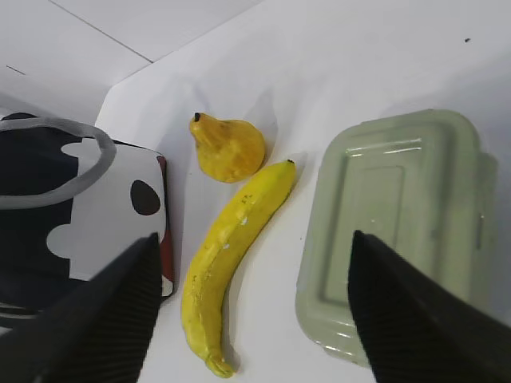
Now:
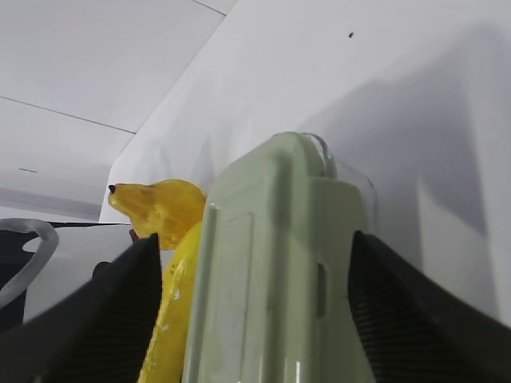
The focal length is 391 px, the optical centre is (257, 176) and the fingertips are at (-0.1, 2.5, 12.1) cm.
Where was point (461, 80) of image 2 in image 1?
out of view
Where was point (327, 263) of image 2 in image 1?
[484, 214]
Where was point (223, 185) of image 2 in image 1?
[361, 139]
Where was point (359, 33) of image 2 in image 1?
[476, 40]
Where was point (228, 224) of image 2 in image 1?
[365, 171]
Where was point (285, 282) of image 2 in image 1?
[449, 222]
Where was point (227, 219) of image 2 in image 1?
[364, 166]
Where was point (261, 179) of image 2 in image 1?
[418, 143]
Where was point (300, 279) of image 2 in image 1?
[465, 222]
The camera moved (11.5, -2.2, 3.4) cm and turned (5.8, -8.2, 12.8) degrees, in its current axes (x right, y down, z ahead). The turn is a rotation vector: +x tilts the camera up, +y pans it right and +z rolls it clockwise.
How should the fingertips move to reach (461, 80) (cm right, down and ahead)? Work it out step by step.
Same point in image 1: out of view, so can't triangulate
Depth ≈ 17.0 cm
Right of the camera = (x - centre x) * depth / focal length = (461 - 257) * 17.0 / 391 = 8.9 cm
Down from the camera = (y - centre y) * depth / focal length = (80 - 176) * 17.0 / 391 = -4.2 cm
From the fingertips = (right, down, depth) - fingertips = (8.9, -4.2, 17.0) - (-0.1, 2.5, 12.1) = (9.0, -6.7, 4.9) cm
Between the fingers? no
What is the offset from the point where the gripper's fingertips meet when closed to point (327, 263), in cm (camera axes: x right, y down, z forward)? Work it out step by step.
Same point in image 1: (484, 214)
Lens distortion: small
Without the rotation = (484, 214) rotated by (-5.8, 8.2, -12.8) degrees = (576, 196)
Disparity in x = 576 - 327 = 249 px
Pixels from centre = 576 - 257 = 319 px
Depth = (focal length * move right - pixels from centre * move ahead) / disparity = (391 * 11.5 - 319 * 3.4) / 249 = (4496.5 - 1084.6) / 249 = 3411.9 / 249 = 13.7 cm
Right of the camera = (x - centre x) * depth / focal length = (327 - 257) * 13.7 / 391 = 2.5 cm
Down from the camera = (y - centre y) * depth / focal length = (263 - 176) * 13.7 / 391 = 3.0 cm
From the fingertips = (right, down, depth) - fingertips = (2.5, 3.0, 13.7) - (-0.1, 2.5, 12.1) = (2.6, 0.5, 1.6) cm
Between the fingers? maybe
